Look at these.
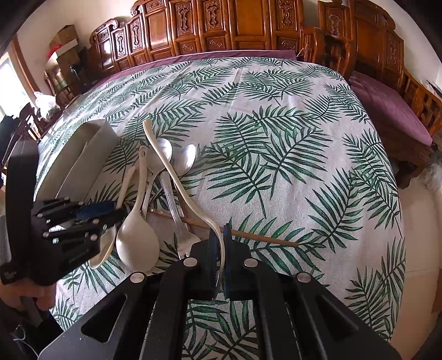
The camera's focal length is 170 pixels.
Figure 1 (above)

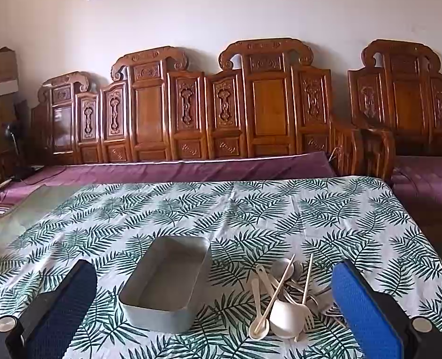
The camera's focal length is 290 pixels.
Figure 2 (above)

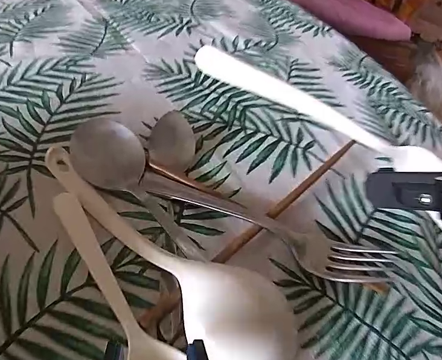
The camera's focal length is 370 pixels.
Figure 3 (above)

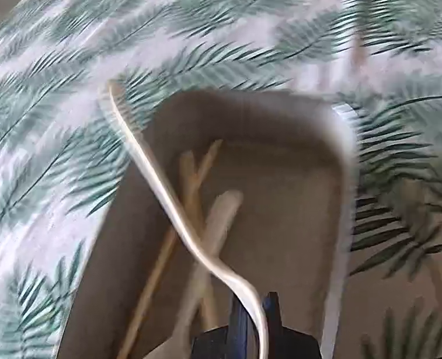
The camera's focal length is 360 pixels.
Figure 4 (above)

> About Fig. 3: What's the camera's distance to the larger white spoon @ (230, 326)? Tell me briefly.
It's roughly 14.9 centimetres from the lens.
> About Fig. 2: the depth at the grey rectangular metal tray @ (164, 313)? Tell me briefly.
39.4 centimetres from the camera.
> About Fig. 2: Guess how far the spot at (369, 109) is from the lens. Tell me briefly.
The camera is 142.1 centimetres from the spot at (369, 109).
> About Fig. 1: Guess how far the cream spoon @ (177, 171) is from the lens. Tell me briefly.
I'd say 21.9 centimetres.
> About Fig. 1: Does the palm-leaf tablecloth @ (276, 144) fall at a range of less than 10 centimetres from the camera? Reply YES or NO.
NO
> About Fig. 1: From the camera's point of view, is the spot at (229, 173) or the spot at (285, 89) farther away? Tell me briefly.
The spot at (285, 89), I'd say.
